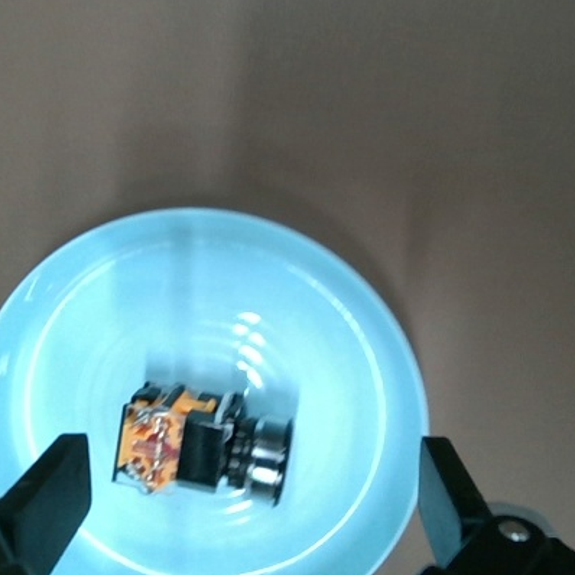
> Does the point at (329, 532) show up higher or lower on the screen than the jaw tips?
Lower
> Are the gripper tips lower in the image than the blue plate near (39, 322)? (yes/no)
Yes
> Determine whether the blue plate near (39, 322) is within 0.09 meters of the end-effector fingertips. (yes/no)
No
